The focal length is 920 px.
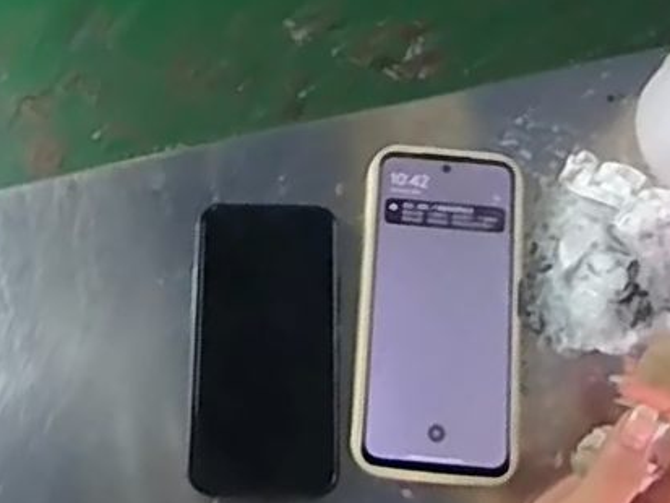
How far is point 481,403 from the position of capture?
18.33 inches

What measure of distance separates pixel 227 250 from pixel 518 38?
23.1cm

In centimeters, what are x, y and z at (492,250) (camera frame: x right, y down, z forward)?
(8.2, 0.0, 48.7)

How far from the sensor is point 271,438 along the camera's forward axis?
455mm

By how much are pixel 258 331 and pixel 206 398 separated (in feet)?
0.138

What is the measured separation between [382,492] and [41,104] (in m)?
0.294

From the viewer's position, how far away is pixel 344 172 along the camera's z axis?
512 mm

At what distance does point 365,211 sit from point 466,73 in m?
0.129

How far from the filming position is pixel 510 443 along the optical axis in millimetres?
462

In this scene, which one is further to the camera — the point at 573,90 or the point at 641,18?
the point at 641,18

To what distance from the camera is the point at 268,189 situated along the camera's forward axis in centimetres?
50.2

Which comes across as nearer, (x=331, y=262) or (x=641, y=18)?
(x=331, y=262)

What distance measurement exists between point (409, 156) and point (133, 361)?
0.181m

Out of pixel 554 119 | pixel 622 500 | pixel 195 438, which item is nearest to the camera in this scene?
pixel 622 500

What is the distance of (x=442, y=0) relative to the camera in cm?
57.1

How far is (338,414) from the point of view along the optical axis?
45.9 cm

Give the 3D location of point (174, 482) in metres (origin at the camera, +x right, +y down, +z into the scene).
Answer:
(-0.078, 0.113, 0.447)

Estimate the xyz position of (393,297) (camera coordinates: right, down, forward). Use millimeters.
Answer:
(30, 24, 479)

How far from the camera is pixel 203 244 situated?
1.561ft

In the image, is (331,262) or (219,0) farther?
(219,0)

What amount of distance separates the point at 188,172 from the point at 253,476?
0.164 metres

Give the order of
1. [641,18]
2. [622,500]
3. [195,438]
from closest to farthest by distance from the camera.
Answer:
[622,500] → [195,438] → [641,18]

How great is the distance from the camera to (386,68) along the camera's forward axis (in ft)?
1.843
